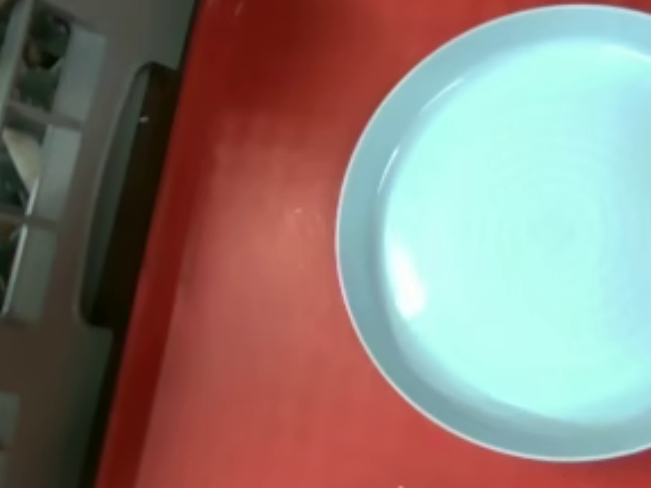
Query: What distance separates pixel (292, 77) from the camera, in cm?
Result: I'd say 37.9cm.
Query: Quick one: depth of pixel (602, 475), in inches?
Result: 11.4in, roughly.
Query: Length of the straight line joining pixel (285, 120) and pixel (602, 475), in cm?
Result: About 22.1cm, straight-line.
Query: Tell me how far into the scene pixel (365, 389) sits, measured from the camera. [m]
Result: Around 0.339m.
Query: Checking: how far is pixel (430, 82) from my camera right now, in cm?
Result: It's about 32.9cm away.
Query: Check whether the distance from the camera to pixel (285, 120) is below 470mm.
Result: Yes.
